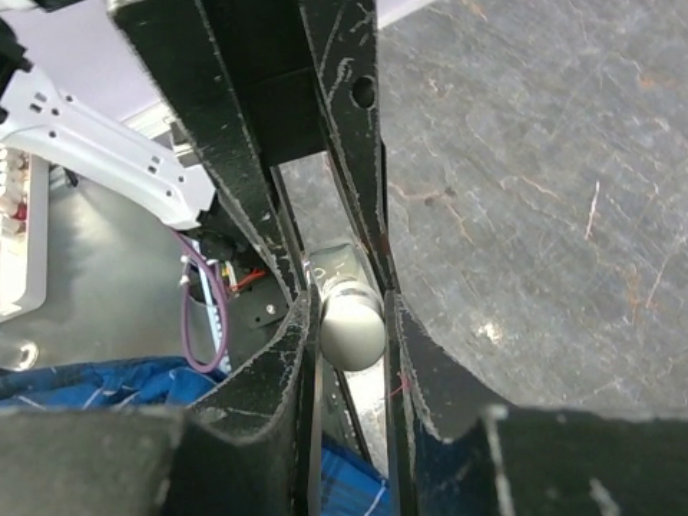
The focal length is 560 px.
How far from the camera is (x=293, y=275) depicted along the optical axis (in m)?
0.180

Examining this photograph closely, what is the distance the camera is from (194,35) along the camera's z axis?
0.140 metres

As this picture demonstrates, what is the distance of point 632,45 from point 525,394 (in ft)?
1.403

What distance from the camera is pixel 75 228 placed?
822mm

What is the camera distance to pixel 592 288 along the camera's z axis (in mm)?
554

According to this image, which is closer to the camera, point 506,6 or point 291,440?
point 291,440

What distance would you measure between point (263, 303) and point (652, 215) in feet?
1.425

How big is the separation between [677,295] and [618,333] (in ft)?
0.218

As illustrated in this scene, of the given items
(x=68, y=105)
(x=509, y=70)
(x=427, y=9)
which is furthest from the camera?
(x=427, y=9)

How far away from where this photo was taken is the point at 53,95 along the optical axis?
0.454 metres

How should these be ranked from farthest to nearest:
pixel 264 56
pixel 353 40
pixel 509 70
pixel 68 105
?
pixel 509 70, pixel 68 105, pixel 264 56, pixel 353 40

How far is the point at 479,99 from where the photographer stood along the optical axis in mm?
676

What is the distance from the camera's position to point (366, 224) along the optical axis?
6.98 inches

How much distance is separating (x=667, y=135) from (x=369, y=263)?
1.784 feet

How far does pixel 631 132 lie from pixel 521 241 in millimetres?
174

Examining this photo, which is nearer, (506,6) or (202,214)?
(202,214)

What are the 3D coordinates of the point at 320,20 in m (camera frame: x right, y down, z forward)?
(-0.006, -0.063, 0.145)

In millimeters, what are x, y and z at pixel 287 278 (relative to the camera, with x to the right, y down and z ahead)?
(-18, 6, 180)

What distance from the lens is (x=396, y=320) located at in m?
0.123

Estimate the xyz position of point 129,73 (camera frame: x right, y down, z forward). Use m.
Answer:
(-0.306, -0.263, 0.797)

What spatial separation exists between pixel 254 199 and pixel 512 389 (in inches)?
17.56

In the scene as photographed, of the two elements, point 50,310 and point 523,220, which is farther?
point 50,310

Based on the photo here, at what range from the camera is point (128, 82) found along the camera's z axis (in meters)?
0.808
